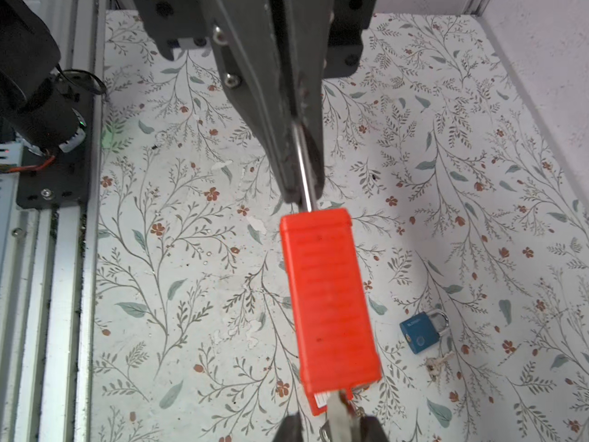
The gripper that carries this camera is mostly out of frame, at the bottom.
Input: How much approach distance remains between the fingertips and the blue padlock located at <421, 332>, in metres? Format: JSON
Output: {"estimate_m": 0.228}
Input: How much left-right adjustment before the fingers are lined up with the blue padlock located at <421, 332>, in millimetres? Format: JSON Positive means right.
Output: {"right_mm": 110}
